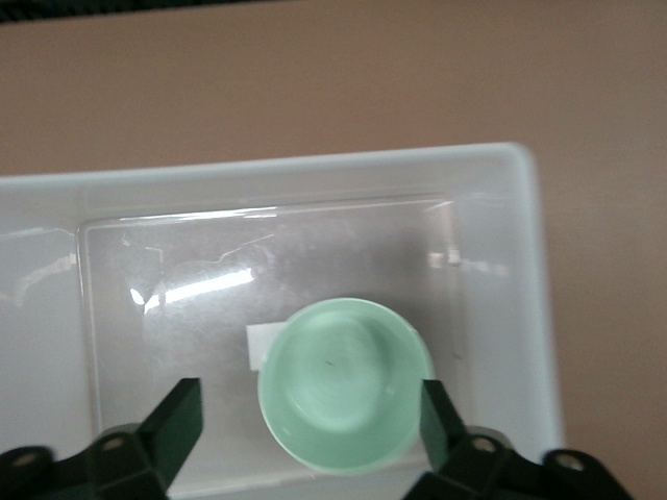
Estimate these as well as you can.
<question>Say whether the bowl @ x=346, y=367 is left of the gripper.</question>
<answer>no</answer>
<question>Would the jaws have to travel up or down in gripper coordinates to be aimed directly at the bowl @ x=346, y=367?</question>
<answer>down</answer>
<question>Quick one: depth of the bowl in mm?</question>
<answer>327</answer>
